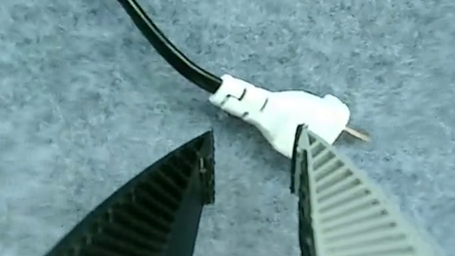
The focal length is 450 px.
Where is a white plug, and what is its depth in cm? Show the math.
Pixel: (276, 112)
Edge pixels: (281, 152), (293, 91)
Size in pixels = sqrt((293 - 281)^2 + (152 - 91)^2) = 62 px
True size ≈ 1.9 cm
Depth = focal length * true size / size in pixels = 450 * 1.9 / 62 = 13.8 cm
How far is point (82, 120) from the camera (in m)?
0.14
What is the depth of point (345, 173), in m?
0.11
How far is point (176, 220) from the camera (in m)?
0.10
